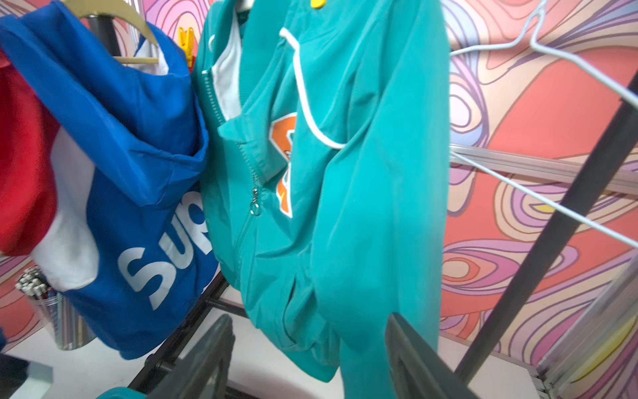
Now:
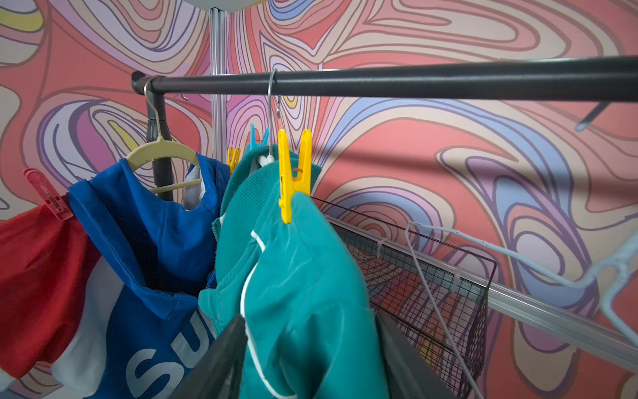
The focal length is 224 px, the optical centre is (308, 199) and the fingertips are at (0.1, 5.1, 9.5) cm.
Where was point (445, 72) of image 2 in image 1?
out of view
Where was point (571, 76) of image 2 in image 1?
out of view
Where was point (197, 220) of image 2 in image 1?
[173, 88]
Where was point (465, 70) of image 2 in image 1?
out of view
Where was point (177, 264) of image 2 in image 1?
[161, 135]
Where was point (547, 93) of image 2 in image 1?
out of view
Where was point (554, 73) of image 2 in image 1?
out of view
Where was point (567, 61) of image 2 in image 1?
out of view
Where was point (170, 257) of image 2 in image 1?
[152, 125]
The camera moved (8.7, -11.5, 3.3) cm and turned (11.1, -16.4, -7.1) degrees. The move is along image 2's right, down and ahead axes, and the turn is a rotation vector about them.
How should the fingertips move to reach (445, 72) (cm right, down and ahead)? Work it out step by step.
Same point in image 1: out of view, so can't triangulate
Estimated depth ≈ 13.7 cm
Right of the camera ≈ 8.4 cm
Down from the camera ≈ -7.3 cm
Offset = (right, down, depth) − fingertips = (8.4, -7.3, 13.7) − (0.1, 5.1, 9.5) = (8.3, -12.4, 4.2) cm
Is that point where the fingertips would close? no
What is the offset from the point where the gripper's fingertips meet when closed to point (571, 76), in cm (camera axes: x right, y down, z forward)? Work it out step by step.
Same point in image 1: out of view, so can't triangulate
Estimated depth ≈ 10.9 cm
Right of the camera ≈ 12.8 cm
Down from the camera ≈ -5.6 cm
Offset = (right, down, depth) − fingertips = (12.8, -5.6, 10.9) − (0.1, 5.1, 9.5) = (12.7, -10.7, 1.4) cm
Is that point where the fingertips would close? no
